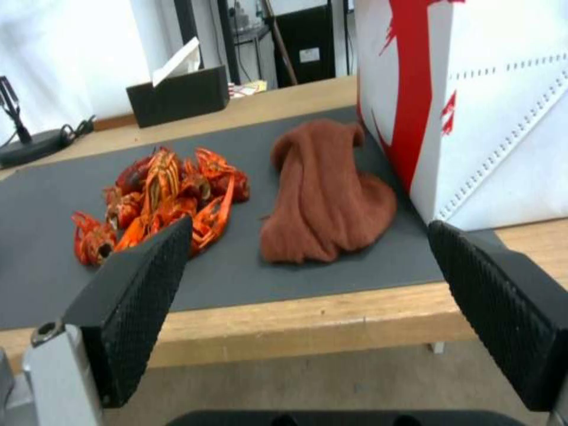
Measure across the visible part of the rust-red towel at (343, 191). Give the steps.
Real span ≈ 11.3 cm
Edges: (278, 190), (394, 193)
Apparent span = √((394 − 278)² + (193 − 190)²) = 116 px
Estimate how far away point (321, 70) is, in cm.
268.6
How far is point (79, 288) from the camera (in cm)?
27.9
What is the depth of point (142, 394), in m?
1.127
